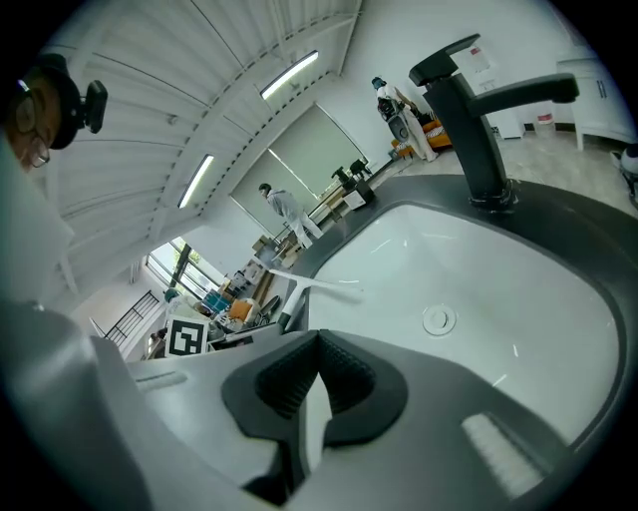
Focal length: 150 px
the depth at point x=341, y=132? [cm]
Its depth is about 340.2 centimetres.
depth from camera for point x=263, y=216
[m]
It's 4.273 metres away.
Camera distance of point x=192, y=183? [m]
Approximately 2.064 metres.
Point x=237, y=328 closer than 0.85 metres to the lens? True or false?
False
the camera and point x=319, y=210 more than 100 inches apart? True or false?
True
